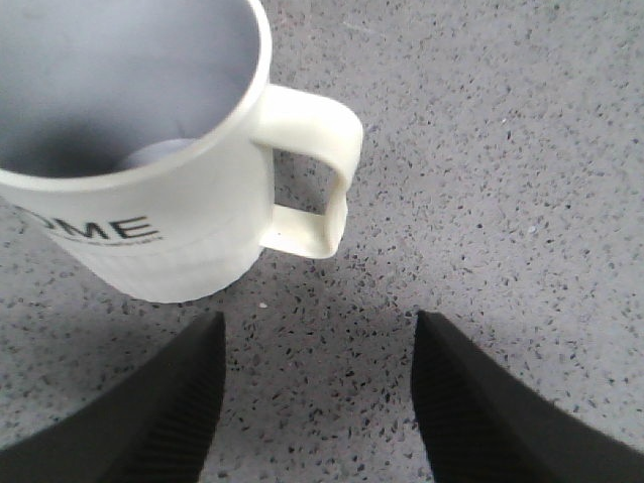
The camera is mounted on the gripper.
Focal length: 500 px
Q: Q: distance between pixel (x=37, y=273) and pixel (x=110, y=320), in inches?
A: 1.4
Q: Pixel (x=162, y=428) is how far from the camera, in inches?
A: 2.9
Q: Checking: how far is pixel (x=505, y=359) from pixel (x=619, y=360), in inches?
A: 1.7
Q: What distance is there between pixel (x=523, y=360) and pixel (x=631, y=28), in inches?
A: 7.7
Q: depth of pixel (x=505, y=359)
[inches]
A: 7.6
